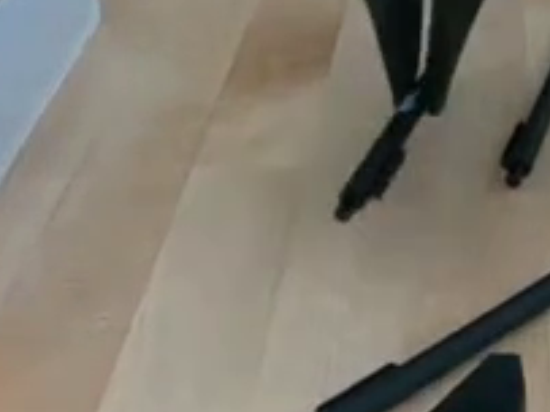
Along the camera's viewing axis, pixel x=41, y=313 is 31.7 cm out.
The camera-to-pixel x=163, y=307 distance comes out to 30.9 cm.
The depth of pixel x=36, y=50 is 41.0 cm.
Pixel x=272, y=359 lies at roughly 28.2 cm from the camera.
